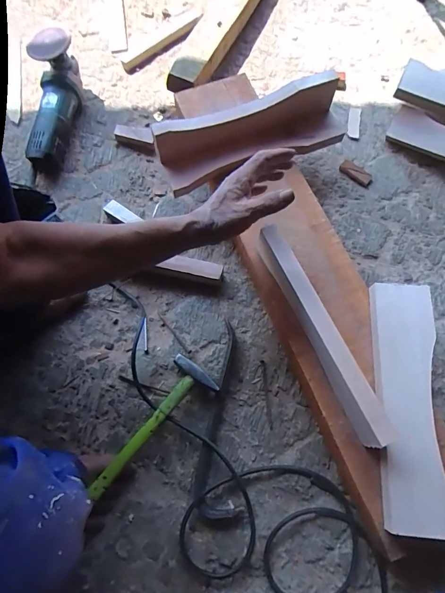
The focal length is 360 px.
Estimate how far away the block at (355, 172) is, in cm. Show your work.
Edges: (341, 163), (370, 184)
Physical size ≈ 7.1 cm
Apparent size = √((370 − 341)² + (184 − 163)²) = 36 px
Depth = focal length × physical size ÷ apparent size = 360 × 7.1 ÷ 36 = 71.0 cm
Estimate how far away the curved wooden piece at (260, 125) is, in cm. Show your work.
Edges: (155, 147), (339, 85)
Physical size ≈ 33.3 cm
Apparent size = √((339 − 155)² + (147 − 85)²) = 194 px
Depth = focal length × physical size ÷ apparent size = 360 × 33.3 ÷ 194 = 61.8 cm
